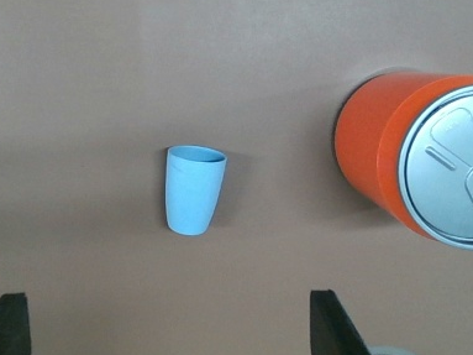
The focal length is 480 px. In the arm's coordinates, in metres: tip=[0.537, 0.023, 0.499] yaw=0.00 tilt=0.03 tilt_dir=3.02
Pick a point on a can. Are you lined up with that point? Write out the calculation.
Can: at (446, 156)
Where the gripper would land: (202, 126)
Offset right in the picture ≈ 0.242 m
Offset up in the picture ≈ -0.009 m
Picture right, in the arm's axes = (cos(yaw), sin(yaw)) = (cos(0.00), sin(0.00)) = (1.000, 0.000)
Picture up, in the arm's axes = (-sin(yaw), cos(yaw)) = (0.000, 1.000)
Move = offset right × picture right + offset up × picture up = 0.242 × (1.000, 0.000) + (-0.009) × (0.000, 1.000) = (0.242, -0.009) m
Goal = tip + move = (0.537, 0.023) + (0.242, -0.009) = (0.779, 0.014) m
Distance to move = √(0.242² + (-0.009)²) = 0.242 m
Lined up (within 0.02 m)? 0.242 ≥ 0.02, so no
